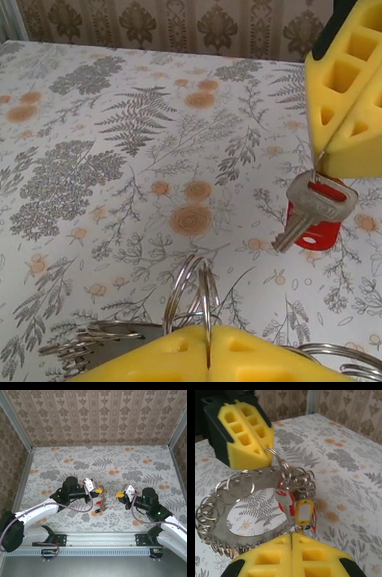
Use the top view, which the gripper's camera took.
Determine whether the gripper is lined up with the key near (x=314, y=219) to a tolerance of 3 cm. No
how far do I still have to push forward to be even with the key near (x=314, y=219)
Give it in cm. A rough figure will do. 7
